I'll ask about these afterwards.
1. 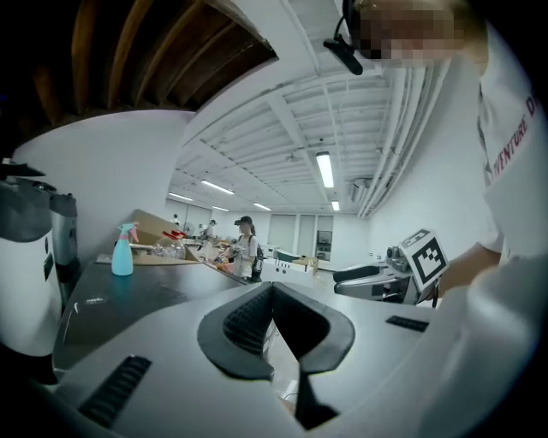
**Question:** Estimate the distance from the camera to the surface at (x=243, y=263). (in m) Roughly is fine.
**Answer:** It's about 1.6 m away.

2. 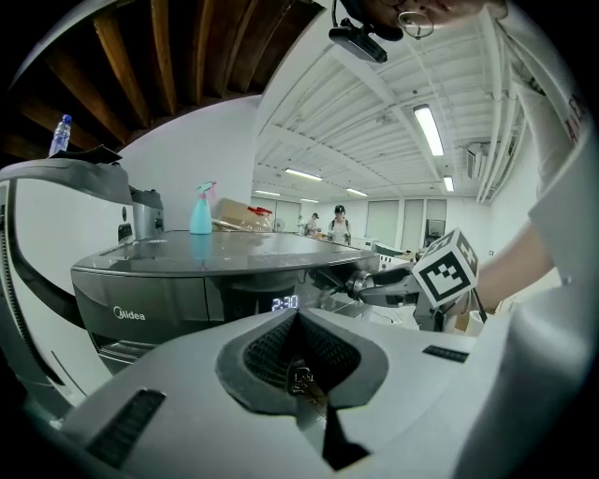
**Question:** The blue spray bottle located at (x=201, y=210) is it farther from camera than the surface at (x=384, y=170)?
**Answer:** Nope.

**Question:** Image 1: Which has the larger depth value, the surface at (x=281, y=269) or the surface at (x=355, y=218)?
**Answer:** The surface at (x=355, y=218) is deeper.

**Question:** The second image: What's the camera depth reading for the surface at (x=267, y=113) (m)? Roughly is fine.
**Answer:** That's 1.5 m.

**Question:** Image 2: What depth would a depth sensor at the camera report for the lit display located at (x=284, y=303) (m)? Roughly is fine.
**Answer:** 0.2 m or so.

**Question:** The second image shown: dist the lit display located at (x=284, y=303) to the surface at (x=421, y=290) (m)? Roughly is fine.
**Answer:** 0.2 m or so.

